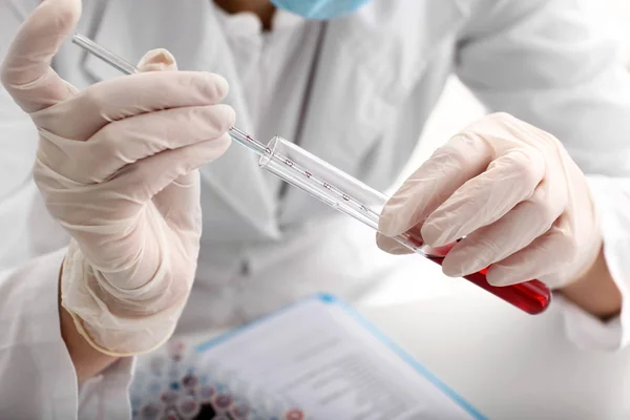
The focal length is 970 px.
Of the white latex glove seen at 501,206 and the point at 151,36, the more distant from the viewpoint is the point at 151,36.
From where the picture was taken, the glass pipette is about 19.0 inches away.
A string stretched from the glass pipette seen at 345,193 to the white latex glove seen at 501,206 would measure 3.0 inches.
